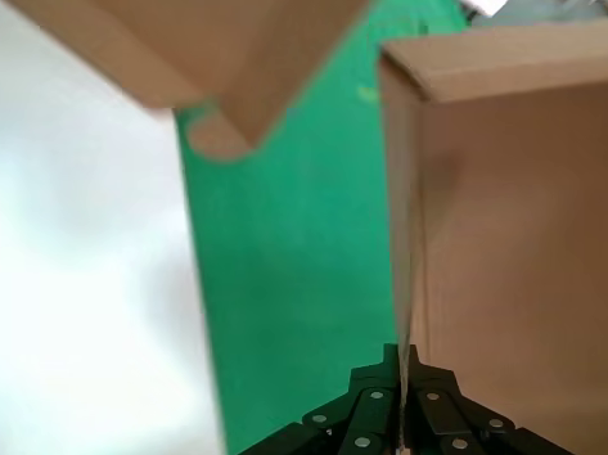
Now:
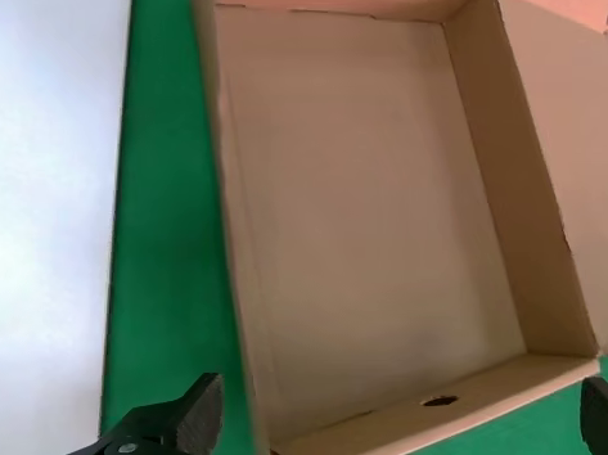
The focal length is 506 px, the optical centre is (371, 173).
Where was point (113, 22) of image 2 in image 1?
[186, 272]
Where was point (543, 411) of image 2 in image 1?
out of view
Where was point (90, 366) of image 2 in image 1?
out of view
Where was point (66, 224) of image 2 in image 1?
out of view
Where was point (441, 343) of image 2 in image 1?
out of view
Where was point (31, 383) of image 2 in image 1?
out of view
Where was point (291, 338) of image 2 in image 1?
out of view
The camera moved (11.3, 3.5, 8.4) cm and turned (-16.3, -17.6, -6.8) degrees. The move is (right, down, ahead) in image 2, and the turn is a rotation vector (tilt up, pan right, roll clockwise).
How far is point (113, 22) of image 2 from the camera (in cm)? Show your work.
Match in image 1: (186, 272)
Lens distortion: small
Corrected for the turn = (186, 272) rotated by (16.3, 17.6, 6.8) degrees = (349, 112)
Parallax in x = 349 - 113 = 236 px
Pixels from centre = 349 - 371 = -22 px
Depth = (focal length * move right - pixels from centre * move ahead) / parallax = (506 * 11.3 - (-22) * 8.4) / 236 = (5717.8 - (-184.8)) / 236 = 5902.6 / 236 = 25.0 cm
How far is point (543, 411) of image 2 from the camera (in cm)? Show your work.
Match in image 1: out of view, so can't triangulate
Depth: about 30.6 cm
